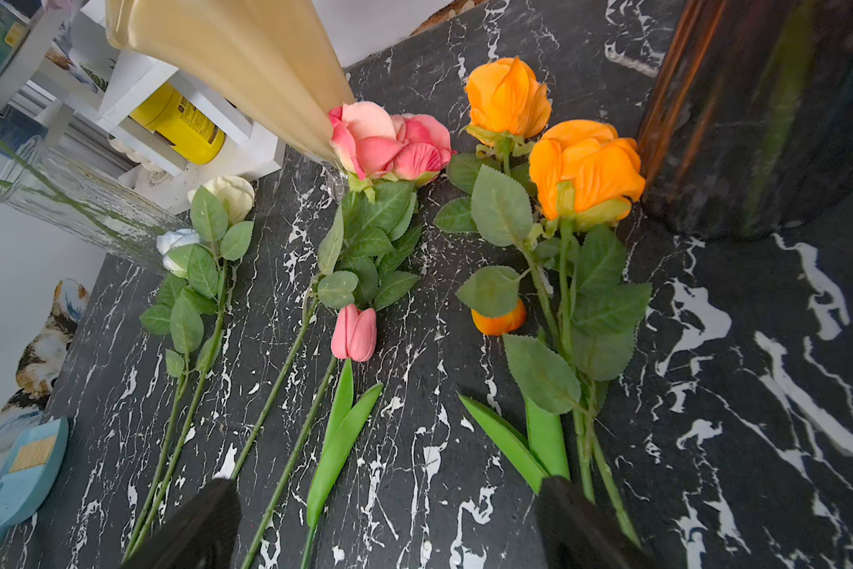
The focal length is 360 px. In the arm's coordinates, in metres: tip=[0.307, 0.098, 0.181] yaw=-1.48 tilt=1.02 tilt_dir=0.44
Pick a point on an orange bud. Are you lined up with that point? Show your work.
Orange bud: at (498, 321)
Spot straight below the gripper: (523, 490)
Error right in the picture ≈ 0.004 m
Error up in the picture ≈ 0.095 m
Picture right, in the arm's axes = (cos(yaw), sin(yaw)) = (cos(-1.48), sin(-1.48)) = (0.091, -0.996)
Picture up, in the arm's axes = (-sin(yaw), cos(yaw)) = (0.996, 0.091)
Move = error right × picture right + error up × picture up = 0.004 × (0.091, -0.996) + 0.095 × (0.996, 0.091) = (0.095, 0.005) m
Target = tip + move = (0.307, 0.098) + (0.095, 0.005) = (0.402, 0.103) m
Length of the move = √(0.095² + 0.005²) = 0.095 m
Lined up (within 0.02 m)? 0.095 ≥ 0.02, so no
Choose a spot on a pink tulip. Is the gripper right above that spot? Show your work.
Pink tulip: at (355, 332)
Spot straight below the gripper: (523, 490)
Error right in the picture ≈ -0.110 m
Error up in the picture ≈ 0.104 m
Picture right, in the arm's axes = (cos(yaw), sin(yaw)) = (cos(-1.48), sin(-1.48)) = (0.091, -0.996)
Picture up, in the arm's axes = (-sin(yaw), cos(yaw)) = (0.996, 0.091)
Move = error right × picture right + error up × picture up = -0.110 × (0.091, -0.996) + 0.104 × (0.996, 0.091) = (0.094, 0.119) m
Target = tip + move = (0.307, 0.098) + (0.094, 0.119) = (0.401, 0.217) m
Length of the move = √(0.094² + 0.119²) = 0.152 m
Lined up (within 0.02 m)? 0.152 ≥ 0.02, so no
